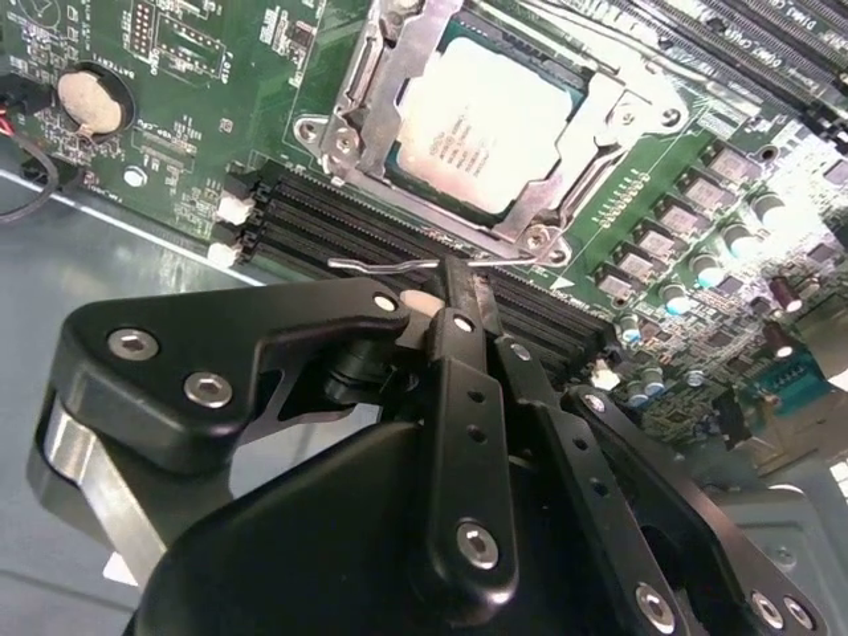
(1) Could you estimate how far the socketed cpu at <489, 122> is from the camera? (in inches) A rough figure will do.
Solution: The camera is 6 inches from the socketed cpu at <489, 122>.
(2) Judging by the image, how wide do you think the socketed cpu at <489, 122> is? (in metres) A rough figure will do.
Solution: About 0.05 metres, judging by the image.
